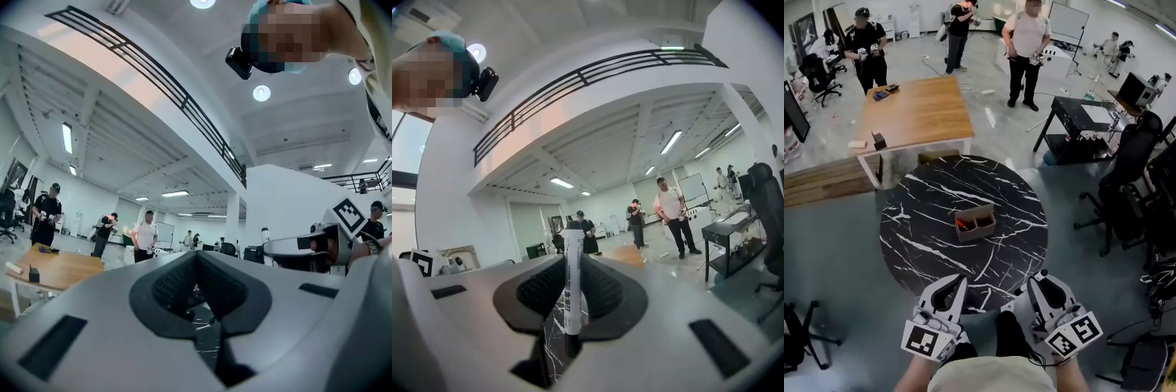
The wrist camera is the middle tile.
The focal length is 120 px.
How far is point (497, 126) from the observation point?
6.508 ft

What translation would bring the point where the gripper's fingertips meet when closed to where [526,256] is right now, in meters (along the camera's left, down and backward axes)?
(1.979, 1.974, -3.128)

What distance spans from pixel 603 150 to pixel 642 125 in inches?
43.44

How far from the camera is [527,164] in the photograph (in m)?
2.336

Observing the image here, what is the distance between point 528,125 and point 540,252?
139.29 inches

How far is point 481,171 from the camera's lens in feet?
5.768

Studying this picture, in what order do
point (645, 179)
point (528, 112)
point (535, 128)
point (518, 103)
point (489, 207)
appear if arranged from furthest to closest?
point (645, 179) → point (489, 207) → point (518, 103) → point (528, 112) → point (535, 128)

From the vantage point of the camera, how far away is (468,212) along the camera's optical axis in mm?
1841

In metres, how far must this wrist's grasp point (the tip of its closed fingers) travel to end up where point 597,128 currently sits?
2.329

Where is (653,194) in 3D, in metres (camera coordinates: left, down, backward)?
(-3.482, -0.059, -5.758)

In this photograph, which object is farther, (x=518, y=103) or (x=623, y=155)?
(x=623, y=155)

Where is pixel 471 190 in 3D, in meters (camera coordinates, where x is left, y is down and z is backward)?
(2.672, -0.135, -1.868)

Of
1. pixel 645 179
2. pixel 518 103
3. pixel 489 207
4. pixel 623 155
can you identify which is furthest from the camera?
pixel 645 179

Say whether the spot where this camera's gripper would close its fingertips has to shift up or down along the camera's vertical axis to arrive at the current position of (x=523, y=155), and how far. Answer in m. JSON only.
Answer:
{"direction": "up", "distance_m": 0.724}

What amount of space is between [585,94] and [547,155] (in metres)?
1.387

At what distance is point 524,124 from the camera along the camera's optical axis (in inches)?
59.71

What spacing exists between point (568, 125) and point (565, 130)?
0.089 metres

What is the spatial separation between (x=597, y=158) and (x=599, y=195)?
3129 mm

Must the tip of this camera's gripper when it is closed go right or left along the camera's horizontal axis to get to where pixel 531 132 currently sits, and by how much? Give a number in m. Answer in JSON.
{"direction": "left", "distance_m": 0.798}

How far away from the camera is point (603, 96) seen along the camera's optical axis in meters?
1.235

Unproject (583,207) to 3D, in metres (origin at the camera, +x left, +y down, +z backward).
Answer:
(0.264, 0.603, -6.208)

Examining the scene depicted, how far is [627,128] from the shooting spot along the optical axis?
222.9cm

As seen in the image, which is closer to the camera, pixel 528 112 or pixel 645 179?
pixel 528 112

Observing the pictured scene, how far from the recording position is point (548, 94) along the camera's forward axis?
170.1 cm

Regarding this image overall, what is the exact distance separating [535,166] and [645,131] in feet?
8.806

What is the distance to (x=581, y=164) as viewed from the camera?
10.773 feet
